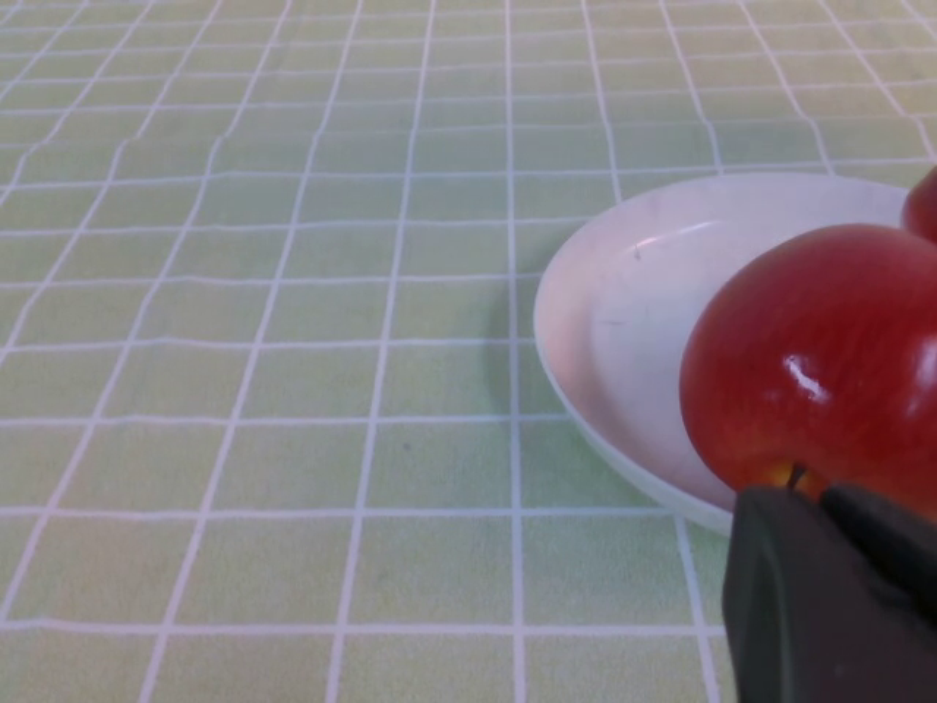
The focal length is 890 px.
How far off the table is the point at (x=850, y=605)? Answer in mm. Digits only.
145
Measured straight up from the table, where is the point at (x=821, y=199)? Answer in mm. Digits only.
16
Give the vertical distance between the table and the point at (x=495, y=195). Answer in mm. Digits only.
0
